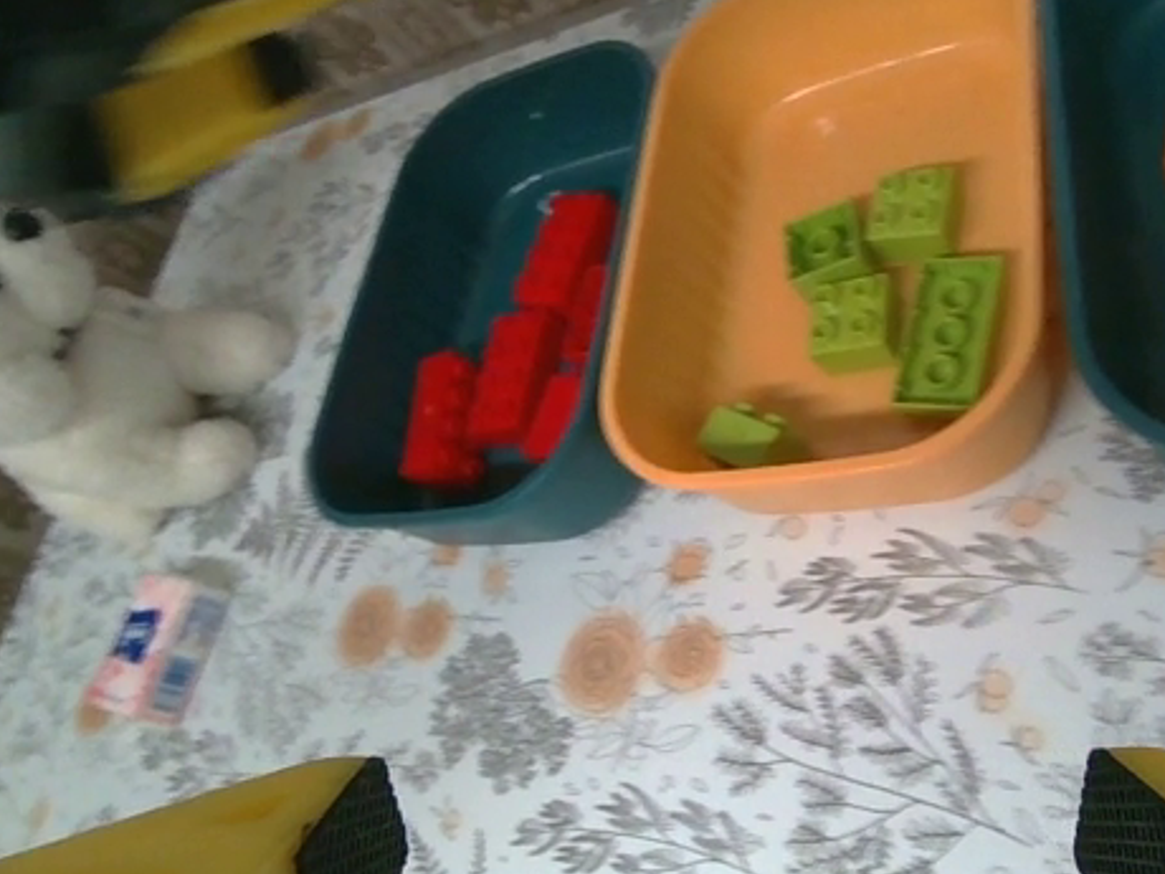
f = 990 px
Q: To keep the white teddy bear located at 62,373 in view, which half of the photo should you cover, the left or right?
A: right
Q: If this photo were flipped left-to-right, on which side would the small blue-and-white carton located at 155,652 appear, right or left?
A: right
